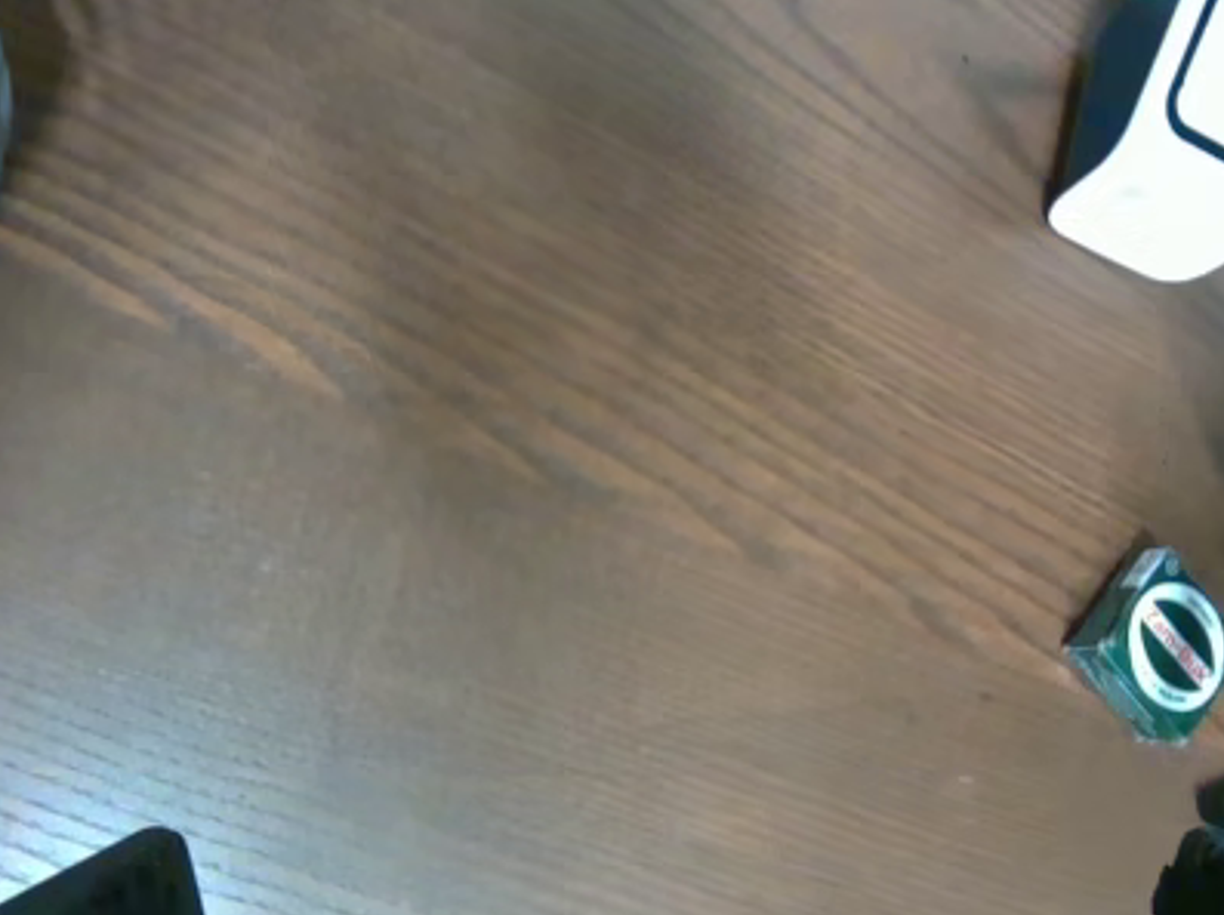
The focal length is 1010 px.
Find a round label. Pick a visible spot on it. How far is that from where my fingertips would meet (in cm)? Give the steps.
Where the fingertips would meet: pixel (660, 889), depth ~ 9.5 cm
Round label: pixel (1173, 620), depth ~ 44.0 cm
Ahead = object depth - fingertip depth = 44.0 - 9.5 = 34.5 cm
Right of the fingertips ~ 22.3 cm
Down from the fingertips ~ 0.4 cm
Straight-line distance = sqrt(ahead**2 + right**2 + down**2) = sqrt(34.5**2 + 22.3**2 + 0.4**2) = 41.1 cm
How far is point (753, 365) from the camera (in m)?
0.412
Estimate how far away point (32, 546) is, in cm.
32.1
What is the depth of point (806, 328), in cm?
42.1
